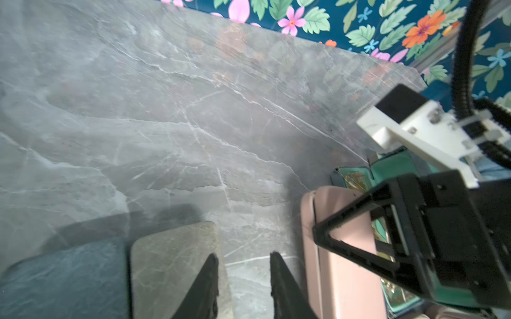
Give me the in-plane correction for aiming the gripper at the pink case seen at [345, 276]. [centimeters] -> 8.4 right, 6.9 down
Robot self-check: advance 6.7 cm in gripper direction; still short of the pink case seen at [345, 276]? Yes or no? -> no
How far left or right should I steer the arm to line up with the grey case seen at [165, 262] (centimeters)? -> 6.2 left
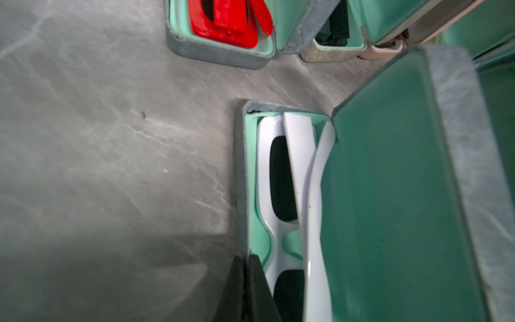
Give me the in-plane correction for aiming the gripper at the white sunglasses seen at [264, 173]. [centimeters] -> 0.7 right, 3.7 up
